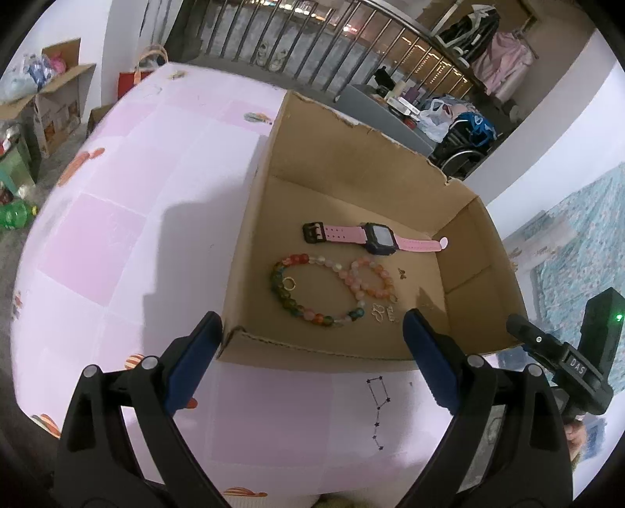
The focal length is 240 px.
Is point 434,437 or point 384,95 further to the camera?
point 384,95

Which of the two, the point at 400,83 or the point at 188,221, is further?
the point at 400,83

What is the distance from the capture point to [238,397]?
0.475 feet

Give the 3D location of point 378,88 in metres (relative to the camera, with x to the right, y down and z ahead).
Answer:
(0.367, -0.911, 1.100)

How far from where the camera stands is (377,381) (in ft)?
0.64

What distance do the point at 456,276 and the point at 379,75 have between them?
1.63 meters

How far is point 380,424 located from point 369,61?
2.28 metres

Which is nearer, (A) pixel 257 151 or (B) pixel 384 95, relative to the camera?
(A) pixel 257 151

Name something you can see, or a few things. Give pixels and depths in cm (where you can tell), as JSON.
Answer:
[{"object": "pink-strapped watch", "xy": [375, 238], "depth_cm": 27.1}, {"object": "large multicoloured bead bracelet", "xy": [309, 290]}, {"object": "open cardboard box", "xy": [340, 165], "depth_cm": 25.6}, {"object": "gold ring", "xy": [288, 283]}, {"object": "smaller orange bead bracelet", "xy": [372, 277]}, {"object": "railing", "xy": [313, 42]}]

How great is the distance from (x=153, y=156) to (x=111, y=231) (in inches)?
4.27

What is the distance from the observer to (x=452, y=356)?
0.224 ft

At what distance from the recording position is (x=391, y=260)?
28.5cm

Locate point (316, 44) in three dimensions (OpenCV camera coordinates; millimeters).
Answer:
(20, -1700, 1453)

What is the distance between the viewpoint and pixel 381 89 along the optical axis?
1.09 meters

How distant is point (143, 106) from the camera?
25.1cm

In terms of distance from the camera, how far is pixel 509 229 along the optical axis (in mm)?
1173

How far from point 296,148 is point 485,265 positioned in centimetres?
27.0

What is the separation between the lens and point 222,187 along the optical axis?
0.24m
